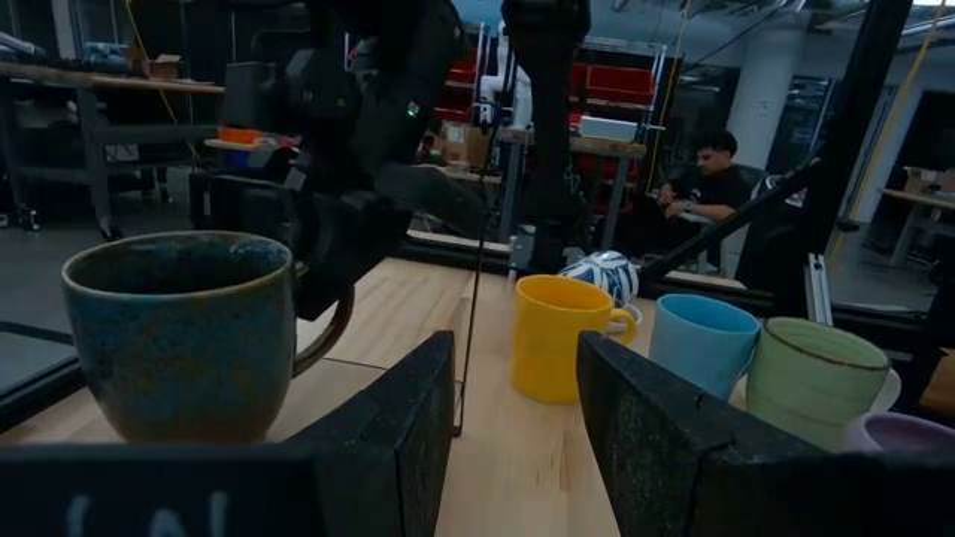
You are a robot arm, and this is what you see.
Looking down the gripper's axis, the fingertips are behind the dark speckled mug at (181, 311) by 0.091 metres.
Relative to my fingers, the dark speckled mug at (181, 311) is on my left.
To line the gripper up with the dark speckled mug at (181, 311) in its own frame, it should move 0.139 metres left and 0.031 metres down.
